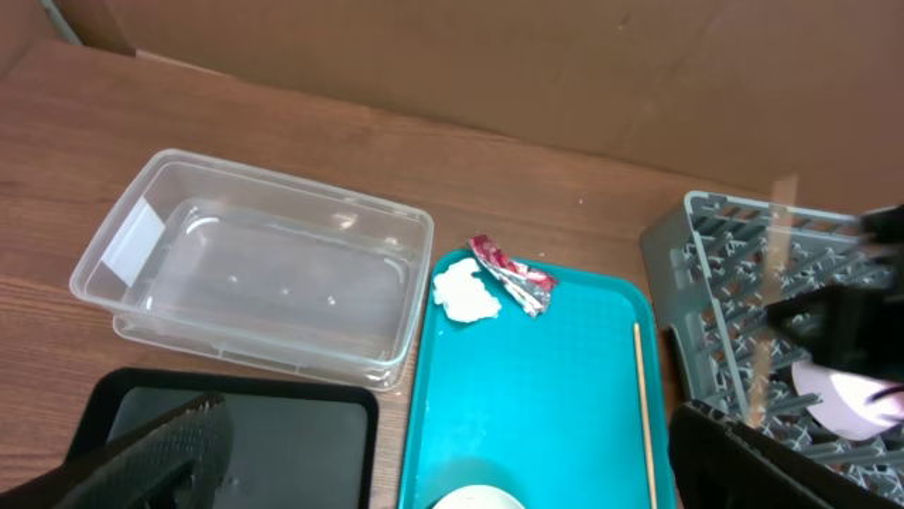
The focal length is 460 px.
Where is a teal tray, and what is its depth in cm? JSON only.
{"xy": [526, 426], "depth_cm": 52.7}
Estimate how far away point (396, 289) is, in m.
0.58
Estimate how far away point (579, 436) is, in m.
0.53
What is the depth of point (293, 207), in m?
0.55
